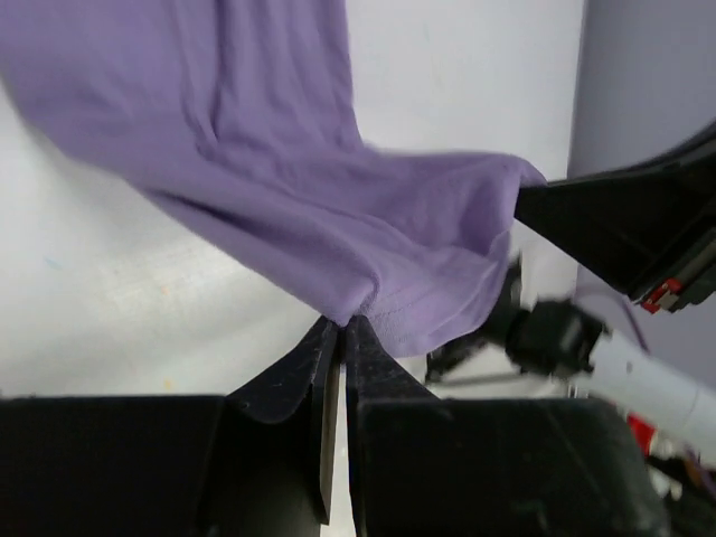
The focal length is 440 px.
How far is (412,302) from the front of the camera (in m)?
0.189

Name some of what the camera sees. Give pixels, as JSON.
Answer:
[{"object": "t-shirt", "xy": [337, 212]}]

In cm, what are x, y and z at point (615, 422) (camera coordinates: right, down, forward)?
(1.9, 1.1, 3.0)

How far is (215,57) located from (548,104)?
0.460 m

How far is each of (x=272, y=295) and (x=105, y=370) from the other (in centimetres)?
12.8

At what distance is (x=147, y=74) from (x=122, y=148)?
0.155 feet

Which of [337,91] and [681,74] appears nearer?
[337,91]

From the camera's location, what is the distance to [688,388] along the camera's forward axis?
1.406ft

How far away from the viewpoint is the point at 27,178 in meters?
0.227

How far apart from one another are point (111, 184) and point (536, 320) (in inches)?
16.69

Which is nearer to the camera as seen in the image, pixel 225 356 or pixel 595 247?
pixel 595 247

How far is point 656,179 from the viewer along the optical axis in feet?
0.685

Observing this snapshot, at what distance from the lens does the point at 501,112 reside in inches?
19.53

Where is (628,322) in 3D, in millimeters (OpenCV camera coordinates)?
(472, 87, 718)

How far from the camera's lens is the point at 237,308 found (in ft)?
1.096

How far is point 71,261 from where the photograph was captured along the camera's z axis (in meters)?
0.251

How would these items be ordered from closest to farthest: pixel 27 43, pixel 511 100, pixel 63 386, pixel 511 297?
pixel 27 43 → pixel 63 386 → pixel 511 100 → pixel 511 297

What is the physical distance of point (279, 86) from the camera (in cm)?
30.4
